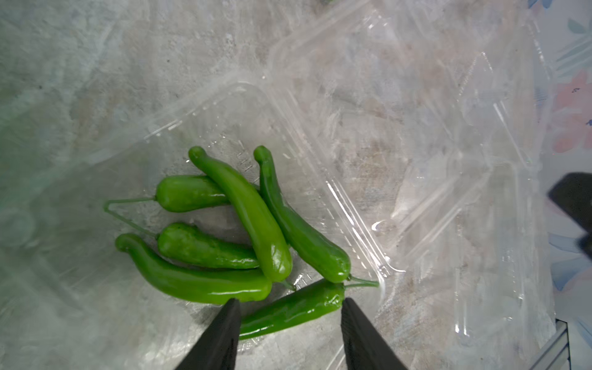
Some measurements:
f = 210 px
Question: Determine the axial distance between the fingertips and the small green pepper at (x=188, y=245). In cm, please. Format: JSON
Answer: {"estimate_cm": 3.6}

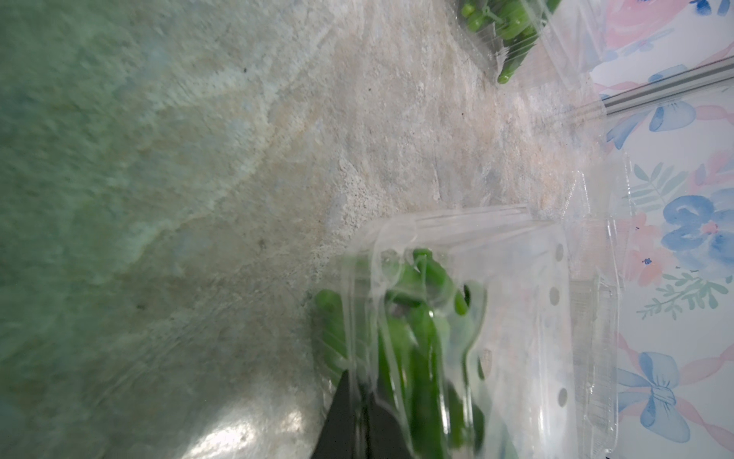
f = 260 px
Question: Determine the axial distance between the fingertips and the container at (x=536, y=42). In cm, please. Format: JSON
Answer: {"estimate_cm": 19.5}

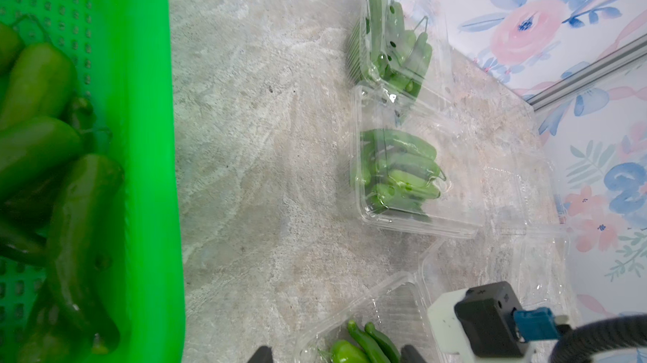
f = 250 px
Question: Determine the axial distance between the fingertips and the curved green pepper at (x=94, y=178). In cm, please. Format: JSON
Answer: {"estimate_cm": 6.1}

